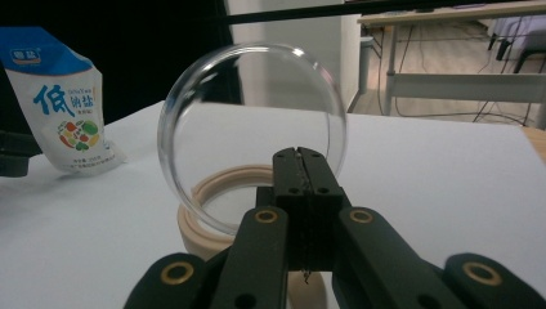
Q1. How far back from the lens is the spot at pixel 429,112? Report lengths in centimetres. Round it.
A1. 209 cm.

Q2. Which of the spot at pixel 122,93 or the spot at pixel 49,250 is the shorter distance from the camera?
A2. The spot at pixel 49,250.

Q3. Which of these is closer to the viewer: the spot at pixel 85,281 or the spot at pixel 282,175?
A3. The spot at pixel 282,175.

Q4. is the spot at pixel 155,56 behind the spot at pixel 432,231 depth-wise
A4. Yep.

